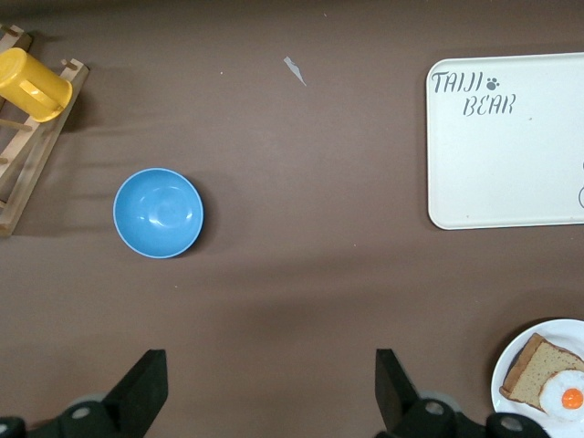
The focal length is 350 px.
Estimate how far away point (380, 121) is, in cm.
55.6
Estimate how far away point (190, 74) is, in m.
0.553
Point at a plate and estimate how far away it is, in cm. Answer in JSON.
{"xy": [564, 333], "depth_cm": 56.0}
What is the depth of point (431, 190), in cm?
56.2
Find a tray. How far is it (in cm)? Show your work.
Pixel: (505, 132)
Opposite edges: (504, 57), (507, 226)
Size in the image = √((507 - 504)² + (226 - 57)²) = 169 px
True size ≈ 26.5 cm
Depth = focal length × true size / size in the image = 350 × 26.5 / 169 = 54.9 cm
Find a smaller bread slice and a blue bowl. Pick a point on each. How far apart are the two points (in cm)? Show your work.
Smaller bread slice: at (540, 359), depth ≈ 54.6 cm
Blue bowl: at (157, 204), depth ≈ 55.7 cm
Gap across the image ≈ 64.7 cm
Depth gap = 55.7 - 54.6 = 1.1 cm
Distance = √(gap across the image² + depth gap²) = √(64.7² + 1.1²) = 64.7 cm
